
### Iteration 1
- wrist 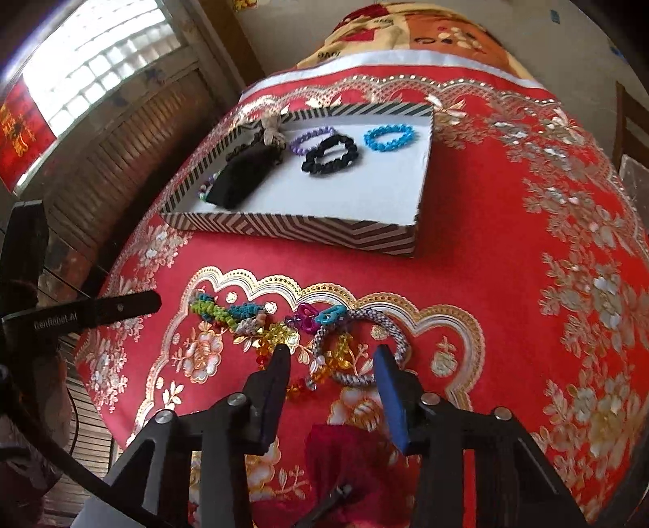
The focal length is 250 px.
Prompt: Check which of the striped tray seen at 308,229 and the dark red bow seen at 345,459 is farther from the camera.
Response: The striped tray

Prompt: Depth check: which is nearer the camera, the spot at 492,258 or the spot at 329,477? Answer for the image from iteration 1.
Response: The spot at 329,477


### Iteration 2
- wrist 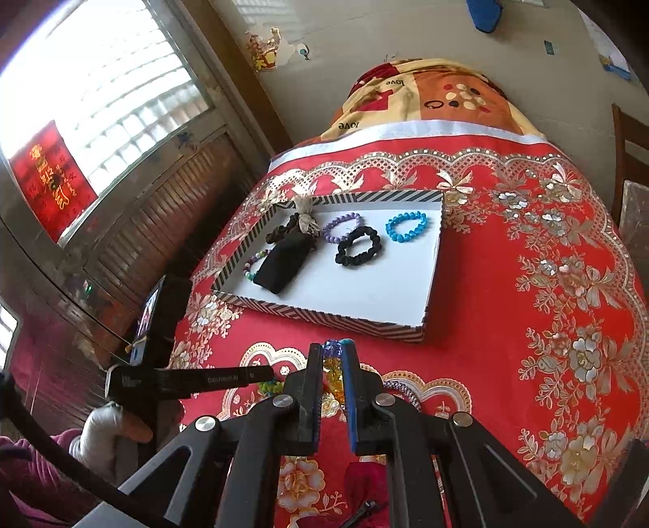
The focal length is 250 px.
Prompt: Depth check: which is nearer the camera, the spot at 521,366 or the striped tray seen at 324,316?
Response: The spot at 521,366

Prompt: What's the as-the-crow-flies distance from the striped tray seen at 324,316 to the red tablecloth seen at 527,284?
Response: Roughly 244 mm


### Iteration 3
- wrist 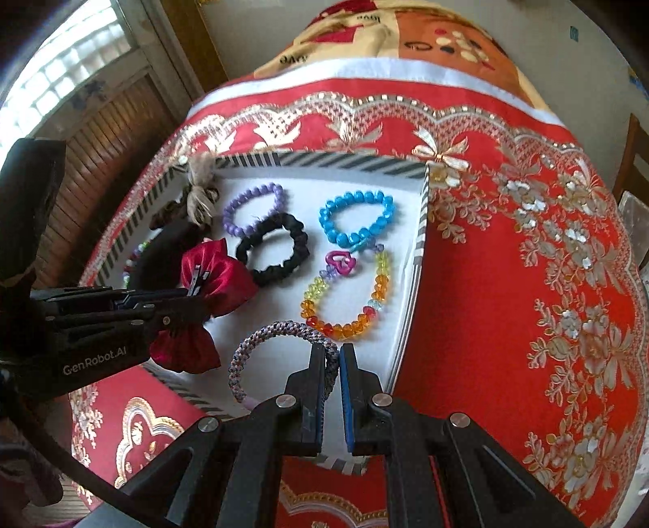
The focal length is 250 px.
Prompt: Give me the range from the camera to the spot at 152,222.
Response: Roughly 240 mm

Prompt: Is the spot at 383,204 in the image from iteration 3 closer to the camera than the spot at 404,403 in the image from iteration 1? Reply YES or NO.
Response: NO

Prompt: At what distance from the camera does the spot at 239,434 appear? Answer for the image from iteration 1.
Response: Roughly 66 mm

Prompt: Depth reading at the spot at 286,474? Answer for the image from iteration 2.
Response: Roughly 202 mm

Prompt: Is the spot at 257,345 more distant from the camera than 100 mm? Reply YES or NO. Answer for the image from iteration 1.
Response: YES

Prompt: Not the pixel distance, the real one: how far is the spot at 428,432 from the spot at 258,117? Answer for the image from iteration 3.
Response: Roughly 403 mm

